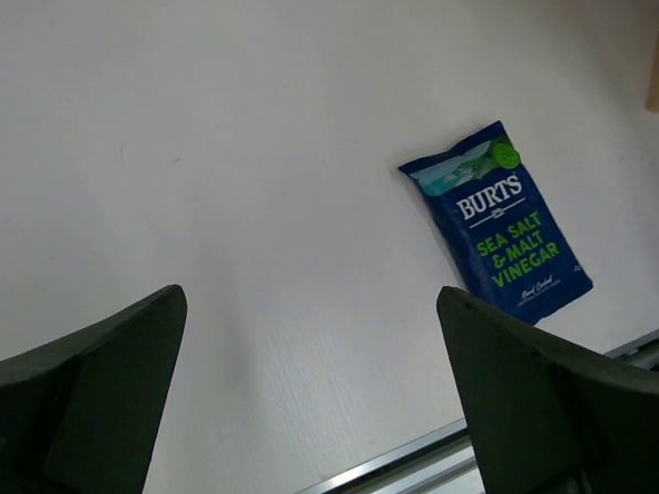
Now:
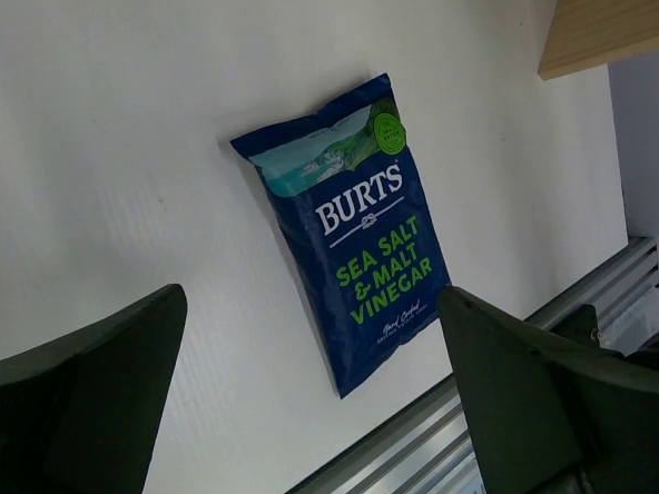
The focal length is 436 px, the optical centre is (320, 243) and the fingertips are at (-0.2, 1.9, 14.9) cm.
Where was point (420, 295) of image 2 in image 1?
[551, 271]
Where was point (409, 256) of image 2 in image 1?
[535, 240]
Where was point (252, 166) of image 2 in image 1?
[412, 181]
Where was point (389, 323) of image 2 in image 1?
[526, 290]
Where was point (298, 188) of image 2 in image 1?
[443, 189]
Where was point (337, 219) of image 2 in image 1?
[473, 210]
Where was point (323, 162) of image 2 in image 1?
[458, 174]
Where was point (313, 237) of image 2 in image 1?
[456, 221]
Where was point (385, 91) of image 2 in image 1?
[499, 131]
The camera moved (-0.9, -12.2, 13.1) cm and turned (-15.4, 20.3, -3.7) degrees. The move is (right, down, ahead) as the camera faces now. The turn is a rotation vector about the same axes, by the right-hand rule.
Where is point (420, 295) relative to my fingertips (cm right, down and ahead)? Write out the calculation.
Match in image 1: (551, 271)
Lens distortion: small
With the camera's turn undone = (551, 271) rotated by (15.4, -20.3, 3.7) degrees = (381, 164)
Parallax in y = 164 - 295 = -131 px
Pixels from centre = 164 - 243 = -79 px
Depth = (focal length · move down - pixels from centre · move ahead) / parallax = (436 · (-12.2) - (-79) · 13.1) / (-131) = (-5319.2 - (-1034.9)) / (-131) = -4284.3 / (-131) = 32.7 cm
Right of the camera = (x - centre x) · depth / focal length = (420 - 320) · 32.7 / 436 = 7.5 cm
Down from the camera = (y - centre y) · depth / focal length = (295 - 243) · 32.7 / 436 = 3.9 cm
Offset = (right, down, depth) - fingertips = (7.5, 3.9, 32.7) - (-0.2, 1.9, 14.9) = (7.7, 2.0, 17.8) cm
Is that point where the fingertips would close? no
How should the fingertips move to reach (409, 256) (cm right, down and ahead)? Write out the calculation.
Match in image 1: (535, 240)
Lens distortion: small
With the camera's turn undone = (535, 240) rotated by (15.4, -20.3, 3.7) degrees = (372, 133)
Parallax in y = 133 - 256 = -123 px
Pixels from centre = 133 - 243 = -110 px
Depth = (focal length · move down - pixels from centre · move ahead) / parallax = (436 · (-12.2) - (-110) · 13.1) / (-123) = (-5319.2 - (-1441)) / (-123) = -3878.2 / (-123) = 31.5 cm
Right of the camera = (x - centre x) · depth / focal length = (409 - 320) · 31.5 / 436 = 6.4 cm
Down from the camera = (y - centre y) · depth / focal length = (256 - 243) · 31.5 / 436 = 0.9 cm
Offset = (right, down, depth) - fingertips = (6.4, 0.9, 31.5) - (-0.2, 1.9, 14.9) = (6.6, -1.0, 16.6) cm
Is that point where the fingertips would close? no
